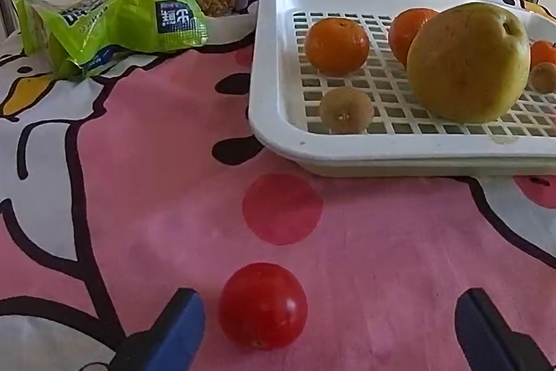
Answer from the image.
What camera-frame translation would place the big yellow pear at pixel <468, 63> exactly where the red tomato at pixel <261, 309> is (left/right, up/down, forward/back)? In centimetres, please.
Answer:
left by 9.2 centimetres; down by 10.2 centimetres; back by 6.6 centimetres
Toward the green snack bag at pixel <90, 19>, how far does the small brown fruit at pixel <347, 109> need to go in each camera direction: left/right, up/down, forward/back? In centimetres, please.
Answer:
left by 16.8 centimetres; up by 7.4 centimetres; forward by 1.9 centimetres
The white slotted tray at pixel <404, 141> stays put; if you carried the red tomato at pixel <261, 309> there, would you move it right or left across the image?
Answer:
right
